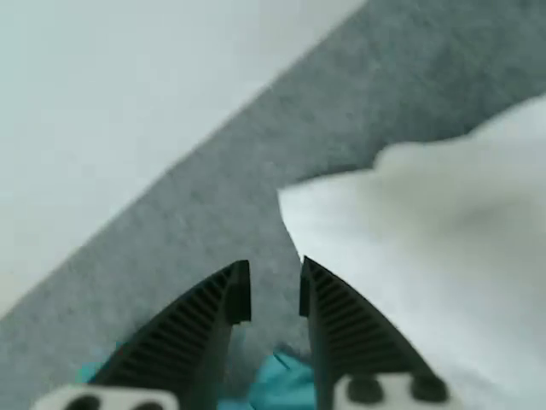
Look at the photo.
Measured from the camera, the spot at [211, 73] is 310 mm away.
The spot at [245, 184] sits 315 mm from the camera.
Comparing the spot at [503, 319] and the spot at [178, 44], the more distant object is the spot at [178, 44].
The spot at [384, 155] is at a depth of 261 mm.
